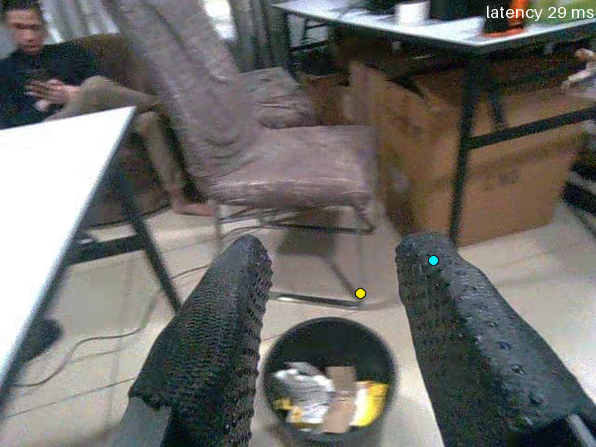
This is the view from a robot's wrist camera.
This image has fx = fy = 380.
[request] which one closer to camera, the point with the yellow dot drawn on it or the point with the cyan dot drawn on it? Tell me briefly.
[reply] The point with the cyan dot drawn on it, by the look of it.
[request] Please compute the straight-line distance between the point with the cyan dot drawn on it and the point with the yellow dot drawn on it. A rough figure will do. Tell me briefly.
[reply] Around 111 centimetres.
